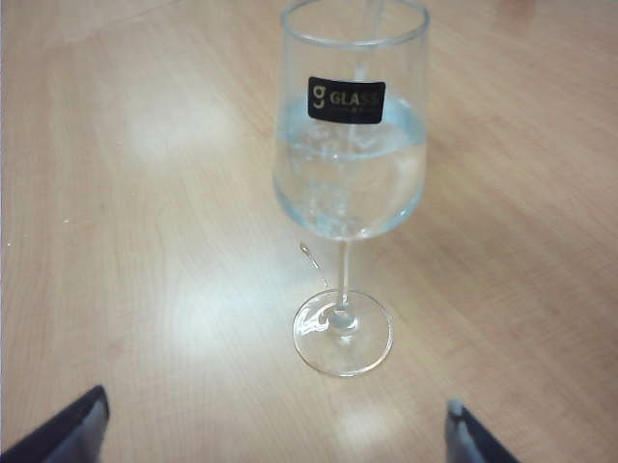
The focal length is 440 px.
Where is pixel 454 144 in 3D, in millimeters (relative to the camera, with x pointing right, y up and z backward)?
(158, 102, -505)

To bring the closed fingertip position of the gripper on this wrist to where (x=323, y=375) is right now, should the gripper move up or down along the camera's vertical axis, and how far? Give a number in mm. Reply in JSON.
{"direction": "down", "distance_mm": 61}

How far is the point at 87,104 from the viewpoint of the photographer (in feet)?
1.950

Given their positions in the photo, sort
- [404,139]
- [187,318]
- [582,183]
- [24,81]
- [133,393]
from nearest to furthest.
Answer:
1. [404,139]
2. [133,393]
3. [187,318]
4. [582,183]
5. [24,81]

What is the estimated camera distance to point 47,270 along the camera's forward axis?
0.380 meters

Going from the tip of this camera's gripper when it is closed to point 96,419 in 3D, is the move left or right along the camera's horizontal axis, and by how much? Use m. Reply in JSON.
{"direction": "left", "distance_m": 0.037}

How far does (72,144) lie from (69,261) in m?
0.203

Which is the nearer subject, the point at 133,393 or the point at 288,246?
the point at 133,393

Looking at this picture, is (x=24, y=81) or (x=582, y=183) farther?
(x=24, y=81)

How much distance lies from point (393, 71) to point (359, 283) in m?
0.222

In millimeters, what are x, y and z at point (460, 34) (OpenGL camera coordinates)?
(239, 332, -737)

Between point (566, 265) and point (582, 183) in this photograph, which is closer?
point (566, 265)

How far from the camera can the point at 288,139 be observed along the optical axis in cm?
19.3

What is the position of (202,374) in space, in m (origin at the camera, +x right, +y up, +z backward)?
(-0.080, -0.099, -0.307)

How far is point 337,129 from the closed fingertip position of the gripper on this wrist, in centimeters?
11.5

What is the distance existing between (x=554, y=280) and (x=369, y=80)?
0.278 m

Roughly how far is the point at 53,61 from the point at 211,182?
0.443m

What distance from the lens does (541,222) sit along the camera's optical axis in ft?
1.340

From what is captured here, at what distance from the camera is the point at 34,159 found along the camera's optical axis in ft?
1.649

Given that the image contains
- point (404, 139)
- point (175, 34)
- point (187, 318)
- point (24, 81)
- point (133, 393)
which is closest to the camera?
point (404, 139)

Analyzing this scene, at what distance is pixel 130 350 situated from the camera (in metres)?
0.322

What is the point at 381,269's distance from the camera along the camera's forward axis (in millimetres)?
372

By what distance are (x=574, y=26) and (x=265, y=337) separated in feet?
2.523

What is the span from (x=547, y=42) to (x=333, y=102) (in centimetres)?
69.2

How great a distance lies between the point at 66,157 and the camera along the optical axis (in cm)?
50.5

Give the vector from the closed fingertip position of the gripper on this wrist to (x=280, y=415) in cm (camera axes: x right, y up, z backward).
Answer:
(-1.5, -8.1, -19.0)

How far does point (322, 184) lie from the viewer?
0.193 m
